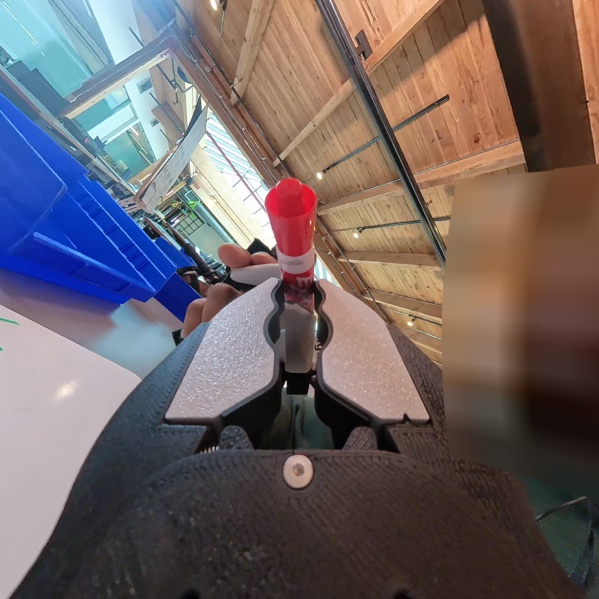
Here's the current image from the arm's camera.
Input: Could you estimate how far the surface at (x=296, y=416) is from the camera in metres? Reply in plain English.
Output: Looks like 0.38 m.
Input: Is the surface at (x=309, y=106) less than 7 m out from the lens? Write 1 for yes and 0 for no.
Output: 1
Input: Of the surface at (x=431, y=131) and the surface at (x=365, y=146), which one is farther from the camera? Reply in plain English.
Output: It would be the surface at (x=365, y=146).
Input: Which of the two, the surface at (x=436, y=140) or the surface at (x=180, y=45), is further from the camera? Reply in plain English.
Output: The farther one is the surface at (x=180, y=45).
Input: Distance, the surface at (x=309, y=106) to the surface at (x=320, y=448) in metres? Reply in plain English.
Output: That's roughly 4.47 m.
Input: Roughly how far is the surface at (x=365, y=146) from the surface at (x=296, y=416) in the actual scene in metres? Reply in plain English.
Output: Around 3.79 m, point to point.
